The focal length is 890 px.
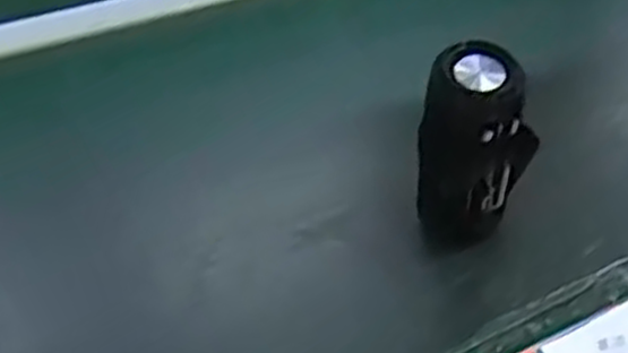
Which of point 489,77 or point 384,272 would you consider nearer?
point 489,77

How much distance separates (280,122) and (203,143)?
0.371 feet

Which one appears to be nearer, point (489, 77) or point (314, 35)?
point (489, 77)

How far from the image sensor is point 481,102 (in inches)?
22.75

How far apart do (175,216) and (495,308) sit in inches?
29.47

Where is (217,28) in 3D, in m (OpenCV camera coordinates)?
(-0.128, -0.200, 1.246)

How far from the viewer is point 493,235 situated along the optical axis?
64.6 centimetres

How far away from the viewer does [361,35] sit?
49.92 inches

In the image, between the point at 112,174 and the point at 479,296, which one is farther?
the point at 112,174

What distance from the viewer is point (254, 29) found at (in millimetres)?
1259

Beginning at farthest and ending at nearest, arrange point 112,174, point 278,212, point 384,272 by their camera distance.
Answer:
1. point 278,212
2. point 112,174
3. point 384,272

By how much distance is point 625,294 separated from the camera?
1.961ft

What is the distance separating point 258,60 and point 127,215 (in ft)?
0.914

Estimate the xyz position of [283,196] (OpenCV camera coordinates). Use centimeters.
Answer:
(-4.4, 3.0, 133.5)

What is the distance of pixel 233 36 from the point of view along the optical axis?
4.128 feet

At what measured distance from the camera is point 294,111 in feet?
4.297

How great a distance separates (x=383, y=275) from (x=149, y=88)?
68.0 cm

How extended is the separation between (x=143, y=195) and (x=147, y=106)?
120 millimetres

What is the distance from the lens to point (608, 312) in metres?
0.586

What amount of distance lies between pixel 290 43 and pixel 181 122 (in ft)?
0.611

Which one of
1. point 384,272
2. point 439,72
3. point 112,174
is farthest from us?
point 112,174

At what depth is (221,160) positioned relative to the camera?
50.88 inches

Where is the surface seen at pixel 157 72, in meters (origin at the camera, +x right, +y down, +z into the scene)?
(-0.206, -0.138, 1.238)
